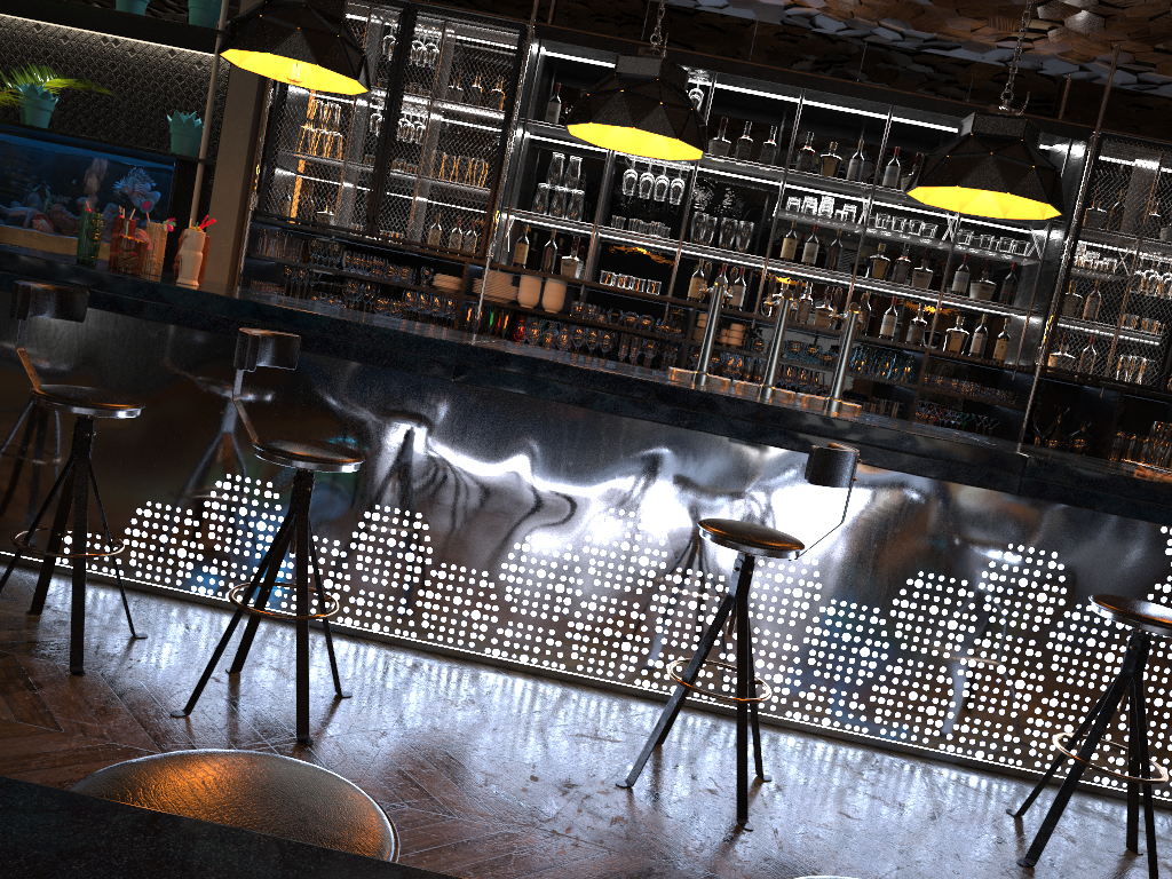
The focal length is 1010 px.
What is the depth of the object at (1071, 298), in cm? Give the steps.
Edge pixels: (1074, 280), (1064, 316)
Physical size ≈ 23.8 cm
Size in pixels = sqrt((1074 - 1064)^2 + (316 - 280)^2) = 37 px
Depth = focal length * physical size / size in pixels = 1010 * 23.8 / 37 = 649.7 cm
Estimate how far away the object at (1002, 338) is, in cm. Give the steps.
Edge pixels: (1007, 318), (998, 363)
Physical size ≈ 29.8 cm
Size in pixels = sqrt((1007 - 998)^2 + (363 - 318)^2) = 46 px
Depth = focal length * physical size / size in pixels = 1010 * 29.8 / 46 = 654.3 cm
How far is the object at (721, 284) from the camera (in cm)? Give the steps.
Edge pixels: (723, 264), (723, 305)
Physical size ≈ 27.2 cm
Size in pixels = 305 - 264 = 41 px
Depth = focal length * physical size / size in pixels = 1010 * 27.2 / 41 = 670.0 cm
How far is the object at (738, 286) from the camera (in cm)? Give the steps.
Edge pixels: (741, 268), (735, 309)
Physical size ≈ 26.9 cm
Size in pixels = sqrt((741 - 735)^2 + (309 - 268)^2) = 41 px
Depth = focal length * physical size / size in pixels = 1010 * 26.9 / 41 = 662.7 cm
